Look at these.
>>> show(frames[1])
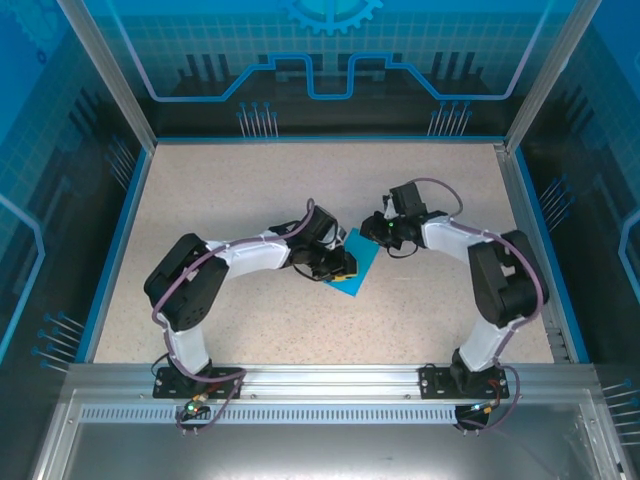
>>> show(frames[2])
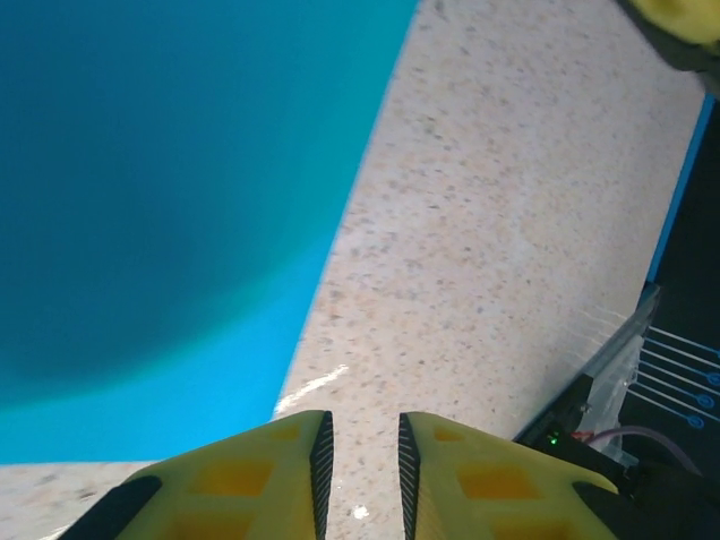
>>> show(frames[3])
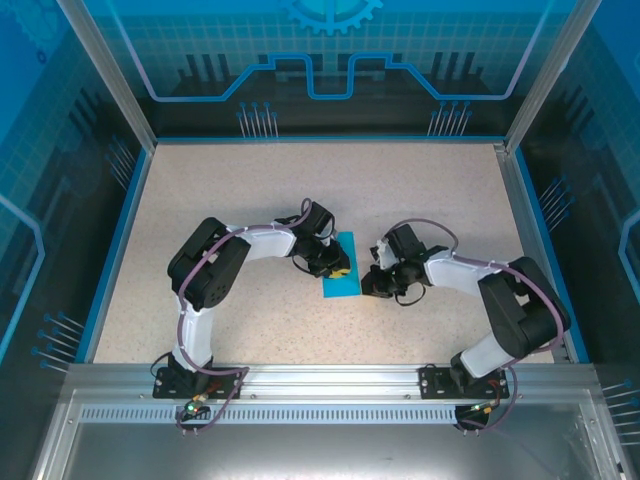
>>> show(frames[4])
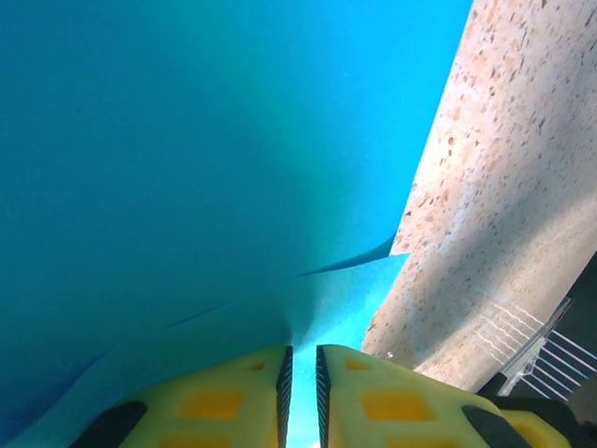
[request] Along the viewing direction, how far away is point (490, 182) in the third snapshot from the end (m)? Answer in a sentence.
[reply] The range from the camera to point (490, 182) in the third snapshot from the end is 0.196m.
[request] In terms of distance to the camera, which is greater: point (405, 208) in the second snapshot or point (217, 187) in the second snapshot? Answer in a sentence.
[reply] Of the two, point (405, 208) in the second snapshot and point (217, 187) in the second snapshot, the farther is point (405, 208) in the second snapshot.
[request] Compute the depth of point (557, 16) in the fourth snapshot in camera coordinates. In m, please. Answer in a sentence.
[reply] From the lens, point (557, 16) in the fourth snapshot is about 0.096m away.
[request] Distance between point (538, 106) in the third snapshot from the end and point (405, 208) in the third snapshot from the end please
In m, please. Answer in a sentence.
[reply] Between point (538, 106) in the third snapshot from the end and point (405, 208) in the third snapshot from the end, the distance is 0.093m.
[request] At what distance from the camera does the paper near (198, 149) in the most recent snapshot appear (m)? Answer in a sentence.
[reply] The paper near (198, 149) in the most recent snapshot has a depth from the camera of 0.051m.
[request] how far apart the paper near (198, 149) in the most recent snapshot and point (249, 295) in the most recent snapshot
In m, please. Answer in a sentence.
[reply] The paper near (198, 149) in the most recent snapshot and point (249, 295) in the most recent snapshot are 0.032m apart.
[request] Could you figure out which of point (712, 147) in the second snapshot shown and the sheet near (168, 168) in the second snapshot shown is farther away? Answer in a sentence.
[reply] Of point (712, 147) in the second snapshot shown and the sheet near (168, 168) in the second snapshot shown, the one sitting further away is point (712, 147) in the second snapshot shown.
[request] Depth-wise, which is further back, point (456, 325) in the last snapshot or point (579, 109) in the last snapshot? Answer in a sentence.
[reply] Of point (456, 325) in the last snapshot and point (579, 109) in the last snapshot, the more remote from the camera is point (456, 325) in the last snapshot.
